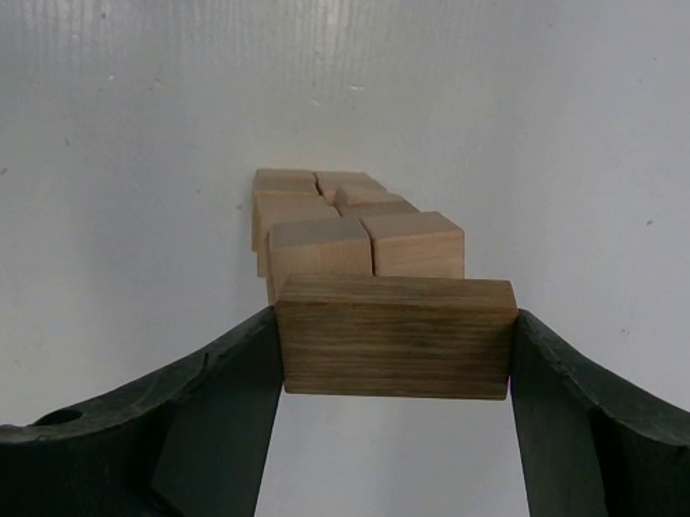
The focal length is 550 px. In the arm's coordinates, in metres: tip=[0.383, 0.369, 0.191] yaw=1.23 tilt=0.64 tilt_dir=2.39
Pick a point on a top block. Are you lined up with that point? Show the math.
Top block: at (394, 320)
Where the gripper would land if it went straight down: (397, 317)
Error right in the image ≈ -0.004 m
Error up in the image ≈ 0.006 m
Image right, in the arm's axes = (cos(yaw), sin(yaw)) = (cos(1.23), sin(1.23)) = (0.334, 0.942)
Image up, in the arm's axes = (-sin(yaw), cos(yaw)) = (-0.942, 0.334)
Move = error right × image right + error up × image up = -0.004 × (0.334, 0.942) + 0.006 × (-0.942, 0.334) = (-0.007, -0.002) m
New position = tip + move = (0.383, 0.369) + (-0.007, -0.002) = (0.376, 0.367) m
Length of the move = √((-0.007)² + (-0.002)²) = 0.007 m
Lined up (within 0.02 m)? 0.007 < 0.02, so yes
